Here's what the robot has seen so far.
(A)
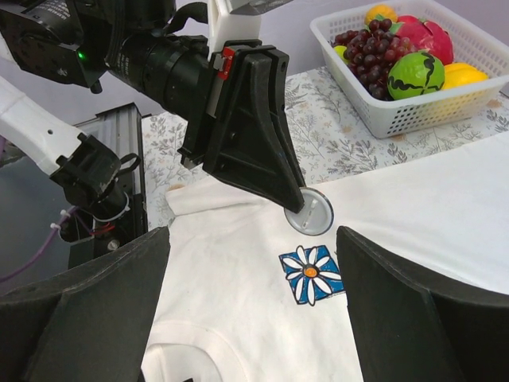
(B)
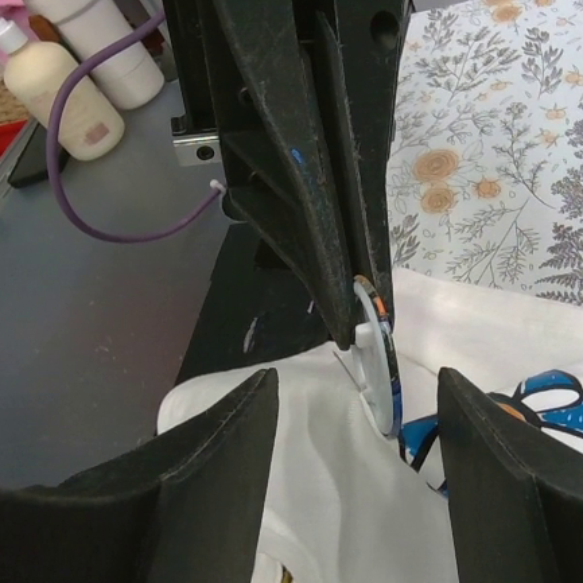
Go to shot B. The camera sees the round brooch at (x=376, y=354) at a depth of thirteen centimetres.
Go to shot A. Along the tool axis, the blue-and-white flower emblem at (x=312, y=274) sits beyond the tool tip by eleven centimetres.
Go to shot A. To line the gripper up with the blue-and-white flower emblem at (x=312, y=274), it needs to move eight centimetres right.
